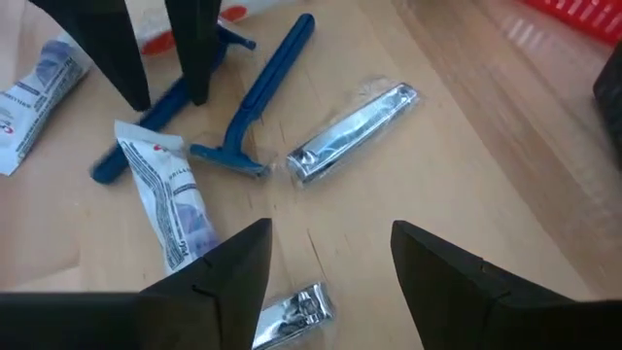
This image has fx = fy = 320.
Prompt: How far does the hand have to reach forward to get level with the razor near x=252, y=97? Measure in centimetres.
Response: 6.6 centimetres

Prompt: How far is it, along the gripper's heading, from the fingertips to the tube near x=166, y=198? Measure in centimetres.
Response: 2.5 centimetres

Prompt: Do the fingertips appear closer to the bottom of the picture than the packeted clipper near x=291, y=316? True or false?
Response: False

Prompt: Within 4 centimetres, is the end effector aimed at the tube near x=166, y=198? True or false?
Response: False

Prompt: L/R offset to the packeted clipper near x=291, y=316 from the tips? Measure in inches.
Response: 0.7 inches to the left

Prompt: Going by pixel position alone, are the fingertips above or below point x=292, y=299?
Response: Above

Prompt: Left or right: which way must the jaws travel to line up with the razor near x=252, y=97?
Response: Left

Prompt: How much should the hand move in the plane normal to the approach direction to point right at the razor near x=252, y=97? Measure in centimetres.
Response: 3.9 centimetres to the left, 3.8 centimetres up

